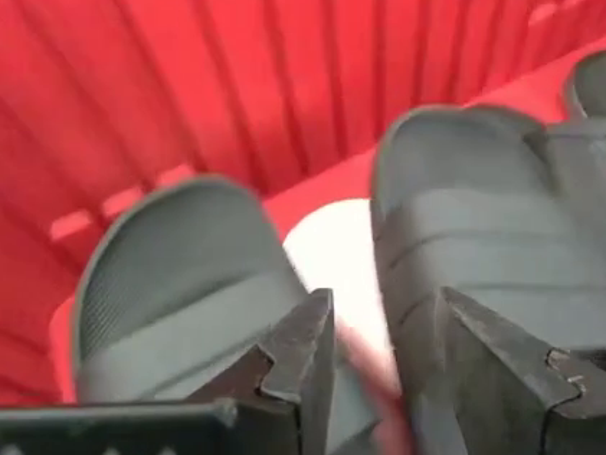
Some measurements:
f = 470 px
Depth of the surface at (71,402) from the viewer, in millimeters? 274mm
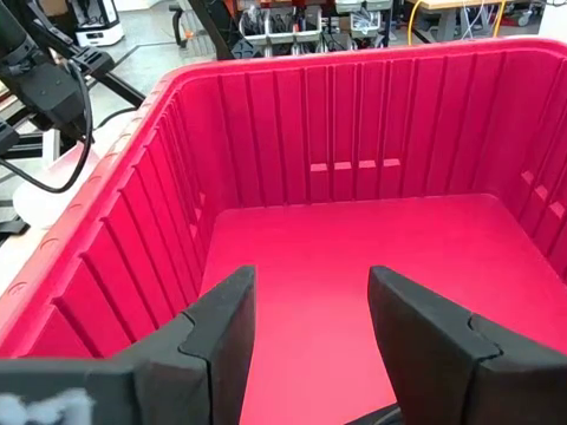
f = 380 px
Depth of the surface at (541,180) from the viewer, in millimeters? 419mm
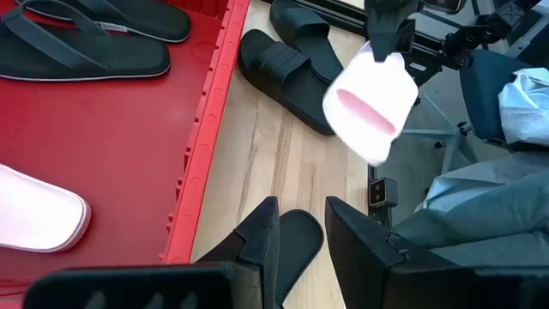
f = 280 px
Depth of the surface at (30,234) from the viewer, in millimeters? 318mm
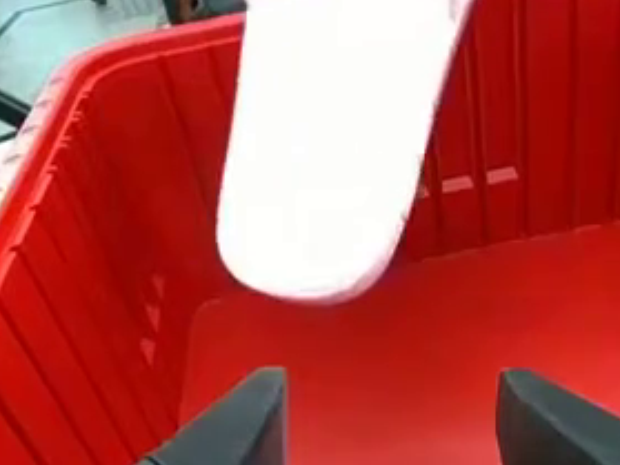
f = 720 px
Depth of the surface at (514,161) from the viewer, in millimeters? 487mm
